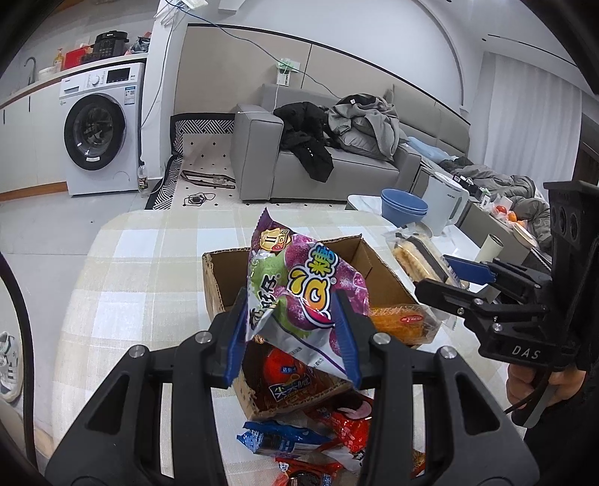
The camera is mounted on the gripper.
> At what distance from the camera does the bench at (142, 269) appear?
357 mm
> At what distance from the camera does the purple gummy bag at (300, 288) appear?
126 mm
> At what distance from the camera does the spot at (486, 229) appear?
1168 mm
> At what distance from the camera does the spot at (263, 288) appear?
124 mm
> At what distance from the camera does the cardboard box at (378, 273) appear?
332 mm
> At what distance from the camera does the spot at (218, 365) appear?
67 mm
